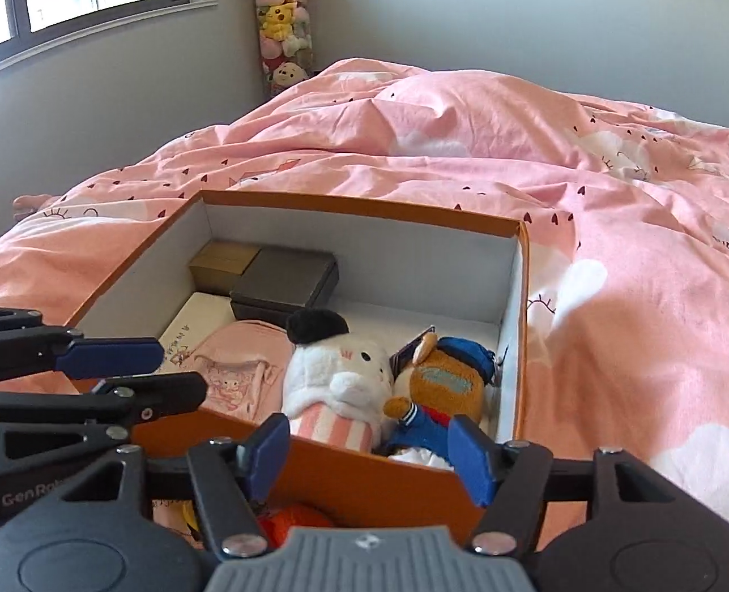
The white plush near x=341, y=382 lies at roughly 244 millimetres from the camera.
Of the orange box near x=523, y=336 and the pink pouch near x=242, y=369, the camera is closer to the orange box.
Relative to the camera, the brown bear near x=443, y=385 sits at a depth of 262 millimetres.
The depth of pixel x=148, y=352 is 190 millimetres.
